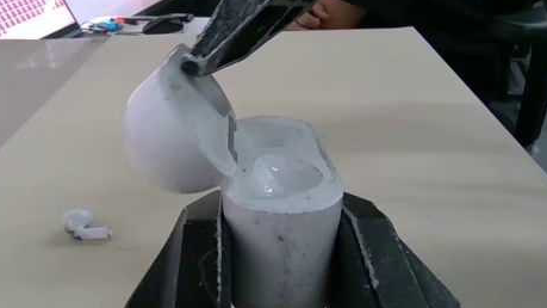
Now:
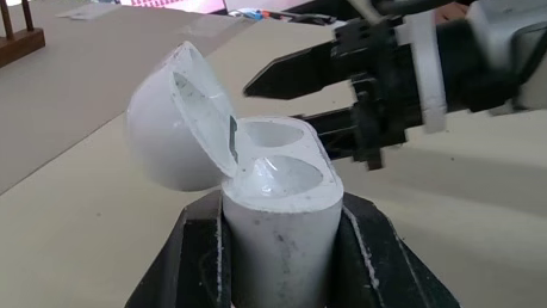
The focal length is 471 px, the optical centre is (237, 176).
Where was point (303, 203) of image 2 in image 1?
moved
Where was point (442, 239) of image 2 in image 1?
hidden
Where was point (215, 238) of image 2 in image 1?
on the gripper
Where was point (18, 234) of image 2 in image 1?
out of view
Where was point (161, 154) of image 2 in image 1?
moved
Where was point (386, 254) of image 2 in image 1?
on the gripper
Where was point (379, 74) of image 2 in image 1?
hidden
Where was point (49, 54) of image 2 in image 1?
out of view
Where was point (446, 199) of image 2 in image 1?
hidden
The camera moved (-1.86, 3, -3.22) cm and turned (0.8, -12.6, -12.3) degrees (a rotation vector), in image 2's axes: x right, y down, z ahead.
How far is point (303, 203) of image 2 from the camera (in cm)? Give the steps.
Same point in image 1: it moved, so can't triangulate
Depth ≈ 7.3 cm
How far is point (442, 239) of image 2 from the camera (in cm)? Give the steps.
Same point in image 1: hidden, so can't triangulate
Depth ≈ 24.2 cm
